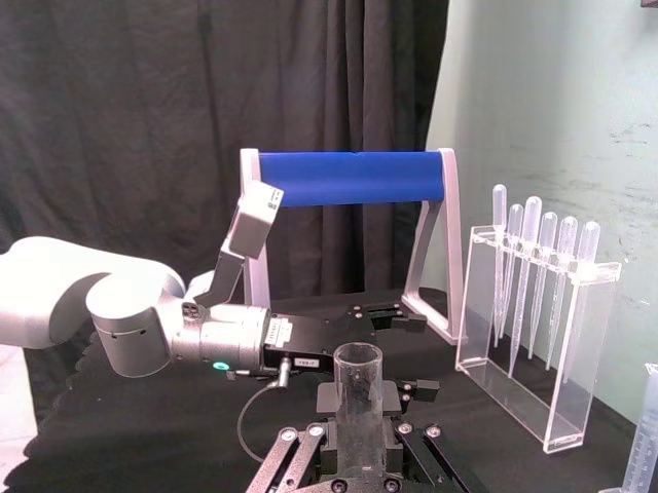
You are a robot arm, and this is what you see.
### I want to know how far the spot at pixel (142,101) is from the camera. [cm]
101.9 centimeters.

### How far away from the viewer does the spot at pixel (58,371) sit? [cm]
Its depth is about 136.7 centimeters.

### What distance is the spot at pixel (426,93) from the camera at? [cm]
Its depth is about 104.2 centimeters.

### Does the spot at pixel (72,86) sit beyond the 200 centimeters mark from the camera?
No.

